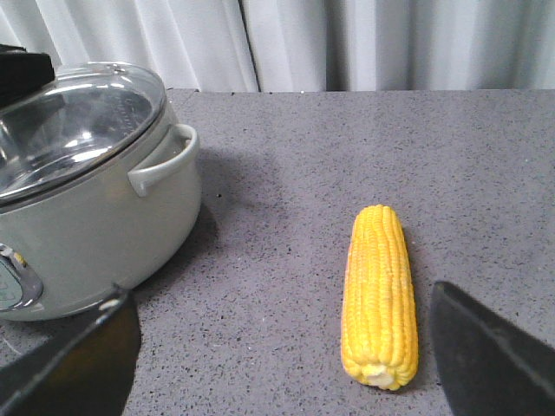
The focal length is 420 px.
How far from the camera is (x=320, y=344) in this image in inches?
12.75

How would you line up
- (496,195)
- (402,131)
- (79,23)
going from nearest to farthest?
(496,195) → (402,131) → (79,23)

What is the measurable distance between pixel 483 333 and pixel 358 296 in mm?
221

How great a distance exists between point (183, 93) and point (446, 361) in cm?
68.0

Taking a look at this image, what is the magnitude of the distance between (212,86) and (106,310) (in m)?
0.639

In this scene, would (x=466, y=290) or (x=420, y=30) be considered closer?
(x=466, y=290)

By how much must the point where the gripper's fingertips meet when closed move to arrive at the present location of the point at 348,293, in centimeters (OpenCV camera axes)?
(4.8, 3.7, 19.3)

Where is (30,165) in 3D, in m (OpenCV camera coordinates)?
(-0.279, -0.038, 0.477)

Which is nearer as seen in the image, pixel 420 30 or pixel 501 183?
pixel 501 183

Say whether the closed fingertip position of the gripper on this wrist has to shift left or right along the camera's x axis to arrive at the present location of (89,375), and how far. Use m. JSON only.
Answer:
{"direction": "left", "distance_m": 0.036}

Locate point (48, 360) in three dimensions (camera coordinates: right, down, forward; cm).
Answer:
(-3.9, 2.7, 7.3)

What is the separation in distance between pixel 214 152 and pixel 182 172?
18.1 centimetres

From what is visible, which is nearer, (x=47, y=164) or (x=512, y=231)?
(x=512, y=231)

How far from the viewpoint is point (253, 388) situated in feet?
1.004

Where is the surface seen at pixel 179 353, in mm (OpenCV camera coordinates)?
(-80, 121, 336)

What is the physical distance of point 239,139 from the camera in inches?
22.45

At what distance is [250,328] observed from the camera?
13.52 inches

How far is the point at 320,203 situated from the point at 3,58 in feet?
0.990

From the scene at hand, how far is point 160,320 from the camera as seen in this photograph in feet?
1.189

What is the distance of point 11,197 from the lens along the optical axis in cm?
28.7

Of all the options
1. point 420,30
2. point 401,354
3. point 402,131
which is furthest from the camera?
point 420,30

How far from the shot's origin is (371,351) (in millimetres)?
267

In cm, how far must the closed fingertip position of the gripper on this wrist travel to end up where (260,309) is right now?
24.7

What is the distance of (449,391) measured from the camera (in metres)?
0.091

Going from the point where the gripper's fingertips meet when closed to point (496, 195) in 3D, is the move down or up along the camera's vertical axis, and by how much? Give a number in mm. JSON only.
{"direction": "up", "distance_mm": 35}

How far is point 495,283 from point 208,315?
0.235 meters

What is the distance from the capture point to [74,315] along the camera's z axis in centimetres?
37.3
